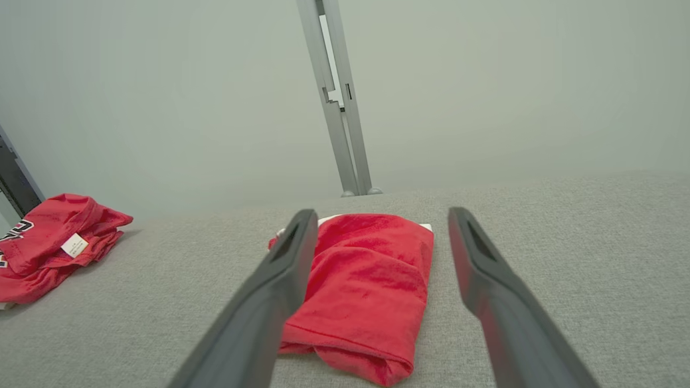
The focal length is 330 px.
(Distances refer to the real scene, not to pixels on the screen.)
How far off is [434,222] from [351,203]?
0.470 ft

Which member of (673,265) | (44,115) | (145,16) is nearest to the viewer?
(673,265)

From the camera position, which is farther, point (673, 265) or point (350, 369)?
point (673, 265)

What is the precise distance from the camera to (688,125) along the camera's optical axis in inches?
24.26

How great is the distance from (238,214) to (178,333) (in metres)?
0.245

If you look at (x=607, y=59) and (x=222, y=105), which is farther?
(x=222, y=105)

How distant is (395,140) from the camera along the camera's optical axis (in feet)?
2.493

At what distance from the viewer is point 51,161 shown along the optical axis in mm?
988

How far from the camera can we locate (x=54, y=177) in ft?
3.319

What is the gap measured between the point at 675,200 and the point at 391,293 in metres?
0.359

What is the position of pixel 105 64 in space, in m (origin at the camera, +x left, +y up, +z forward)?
(0.581, 0.316, 0.819)

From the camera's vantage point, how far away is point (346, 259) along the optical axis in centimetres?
27.3

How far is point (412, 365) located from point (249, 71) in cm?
72.0

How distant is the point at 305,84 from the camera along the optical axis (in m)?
0.747

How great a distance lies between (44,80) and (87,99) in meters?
0.125

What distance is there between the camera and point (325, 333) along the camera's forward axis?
0.771 ft

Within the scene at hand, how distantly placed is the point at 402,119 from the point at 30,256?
67.3cm

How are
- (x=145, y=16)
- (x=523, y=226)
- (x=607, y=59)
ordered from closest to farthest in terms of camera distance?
1. (x=523, y=226)
2. (x=607, y=59)
3. (x=145, y=16)

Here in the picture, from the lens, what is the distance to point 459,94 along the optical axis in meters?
0.683

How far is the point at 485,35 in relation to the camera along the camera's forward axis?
0.624 m

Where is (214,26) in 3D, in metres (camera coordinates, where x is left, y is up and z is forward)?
(0.286, 0.368, 0.729)

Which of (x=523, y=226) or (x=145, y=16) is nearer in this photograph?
(x=523, y=226)

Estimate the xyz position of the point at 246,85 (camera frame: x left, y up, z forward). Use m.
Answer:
(0.227, 0.252, 0.774)
